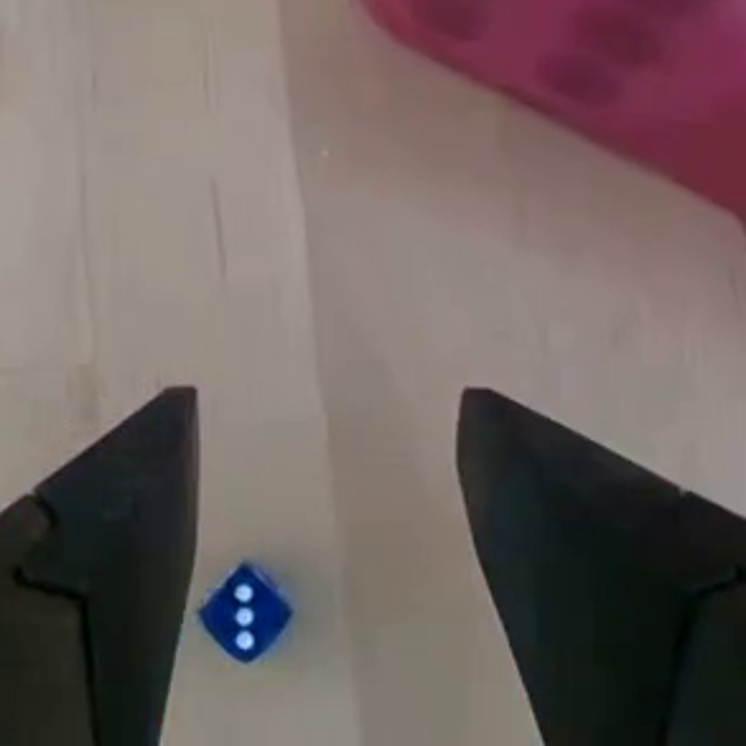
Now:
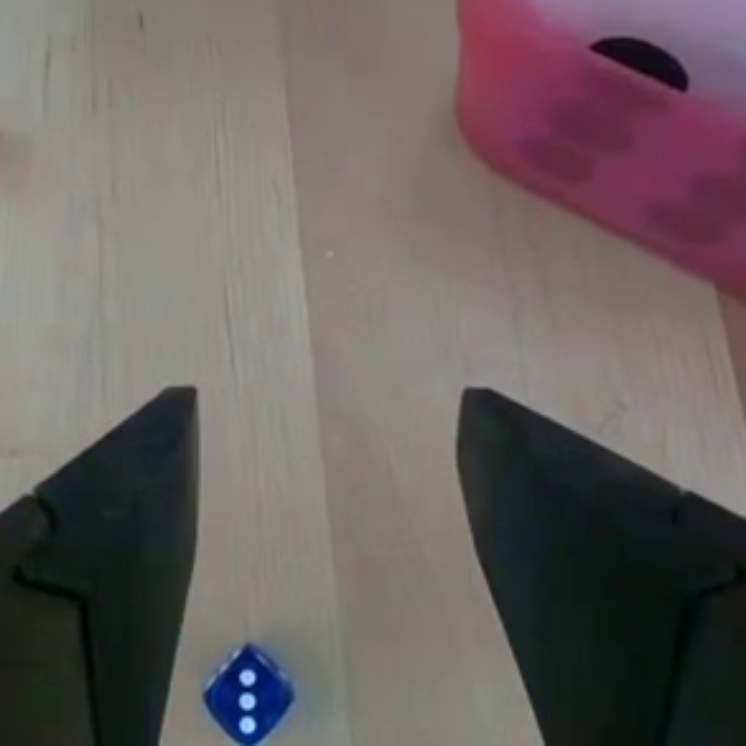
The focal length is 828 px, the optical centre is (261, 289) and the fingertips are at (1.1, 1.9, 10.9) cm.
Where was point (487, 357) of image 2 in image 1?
[484, 268]
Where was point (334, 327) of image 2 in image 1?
[328, 230]
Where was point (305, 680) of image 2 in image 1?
[303, 599]
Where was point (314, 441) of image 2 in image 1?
[309, 352]
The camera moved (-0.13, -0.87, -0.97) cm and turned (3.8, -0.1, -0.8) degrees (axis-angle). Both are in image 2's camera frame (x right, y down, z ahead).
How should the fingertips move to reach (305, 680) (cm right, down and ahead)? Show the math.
Match in image 1: (303, 599)
Lens distortion: small, but the shift is too small to rely on once the turn is undone
Depth by eye ≈ 17.1 cm
Right of the camera = (x − centre x) × depth ÷ focal length = (305 − 261) × 17.1 ÷ 828 = 0.9 cm
Down from the camera = (y − centre y) × depth ÷ focal length = (680 − 289) × 17.1 ÷ 828 = 8.1 cm
From the fingertips = (right, down, depth) − fingertips = (0.9, 8.1, 17.1) − (1.1, 1.9, 10.9) = (-0.2, 6.2, 6.2) cm
Would closing now pinch that exact spot? no
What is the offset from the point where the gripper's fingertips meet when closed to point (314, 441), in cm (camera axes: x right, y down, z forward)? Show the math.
Match in image 1: (309, 352)
Lens distortion: small
With the camera's turn undone = (309, 352) rotated by (-3.8, 0.1, 0.8) degrees = (310, 408)
Shift in y = 408 − 441 = -33 px
Pixels from centre = 408 − 289 = 119 px
Depth = (focal length × move down − pixels from centre × move ahead) ÷ shift = (828 × (-0.87) − 119 × (-0.97)) ÷ (-33) = (-720.36 − (-115.43)) ÷ (-33) = -604.93 ÷ (-33) = 18.3 cm
Right of the camera = (x − centre x) × depth ÷ focal length = (314 − 261) × 18.3 ÷ 828 = 1.2 cm
Down from the camera = (y − centre y) × depth ÷ focal length = (441 − 289) × 18.3 ÷ 828 = 3.4 cm
From the fingertips = (right, down, depth) − fingertips = (1.2, 3.4, 18.3) − (1.1, 1.9, 10.9) = (0.1, 1.5, 7.4) cm
Would closing now pinch that exact spot? no
